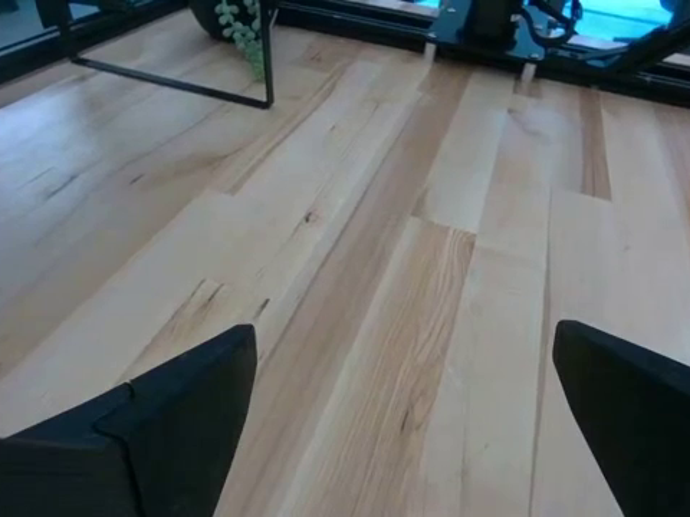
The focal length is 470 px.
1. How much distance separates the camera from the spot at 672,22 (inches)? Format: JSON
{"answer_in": 17.3}
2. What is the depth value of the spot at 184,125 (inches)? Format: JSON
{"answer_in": 14.4}
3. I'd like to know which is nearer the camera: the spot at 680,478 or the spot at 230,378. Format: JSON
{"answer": "spot at 680,478"}
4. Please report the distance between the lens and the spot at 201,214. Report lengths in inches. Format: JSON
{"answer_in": 11.3}
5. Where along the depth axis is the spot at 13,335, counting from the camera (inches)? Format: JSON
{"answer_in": 8.5}
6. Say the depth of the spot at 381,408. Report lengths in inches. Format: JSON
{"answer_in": 7.9}
